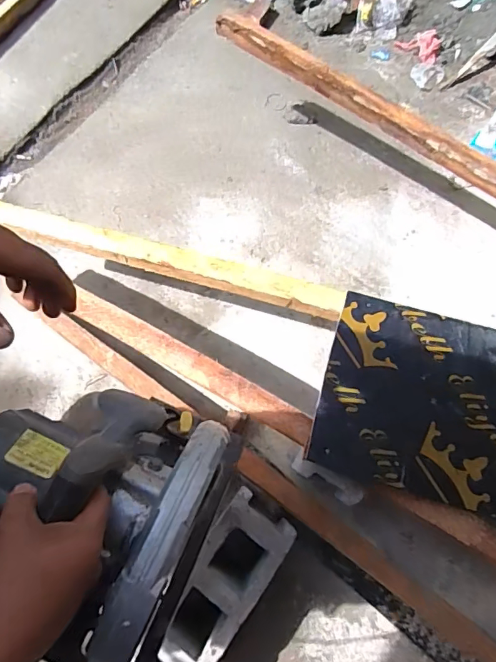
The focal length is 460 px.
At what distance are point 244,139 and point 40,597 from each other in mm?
1131

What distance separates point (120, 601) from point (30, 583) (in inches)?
3.31

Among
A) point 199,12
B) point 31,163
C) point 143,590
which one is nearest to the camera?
point 143,590

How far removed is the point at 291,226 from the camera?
1127 millimetres

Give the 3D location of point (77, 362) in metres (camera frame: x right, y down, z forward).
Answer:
(-0.386, 0.070, 1.041)

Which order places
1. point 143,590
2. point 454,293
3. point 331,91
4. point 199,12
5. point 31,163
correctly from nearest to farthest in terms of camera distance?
point 143,590 < point 331,91 < point 454,293 < point 31,163 < point 199,12

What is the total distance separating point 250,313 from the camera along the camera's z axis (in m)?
1.068

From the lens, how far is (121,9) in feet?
4.400

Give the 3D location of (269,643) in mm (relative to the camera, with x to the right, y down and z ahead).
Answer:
(42, 598, 895)

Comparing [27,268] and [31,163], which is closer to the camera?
[27,268]

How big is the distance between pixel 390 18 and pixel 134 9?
2.436ft

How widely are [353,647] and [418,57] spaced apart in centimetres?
142.6

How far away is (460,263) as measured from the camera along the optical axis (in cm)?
110.1

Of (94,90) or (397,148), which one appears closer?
(397,148)

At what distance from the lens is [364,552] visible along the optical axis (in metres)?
0.830

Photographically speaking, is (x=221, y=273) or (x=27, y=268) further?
(x=221, y=273)

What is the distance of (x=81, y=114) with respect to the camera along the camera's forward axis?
127.0 centimetres

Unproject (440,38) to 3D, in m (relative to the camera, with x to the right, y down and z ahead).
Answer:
(0.532, -0.810, 1.245)

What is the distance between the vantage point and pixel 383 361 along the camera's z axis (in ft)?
2.500

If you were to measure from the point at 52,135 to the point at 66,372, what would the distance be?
67.2 cm

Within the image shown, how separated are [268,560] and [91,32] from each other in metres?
1.435

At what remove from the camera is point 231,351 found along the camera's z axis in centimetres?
105.7

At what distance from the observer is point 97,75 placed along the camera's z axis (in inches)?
50.35
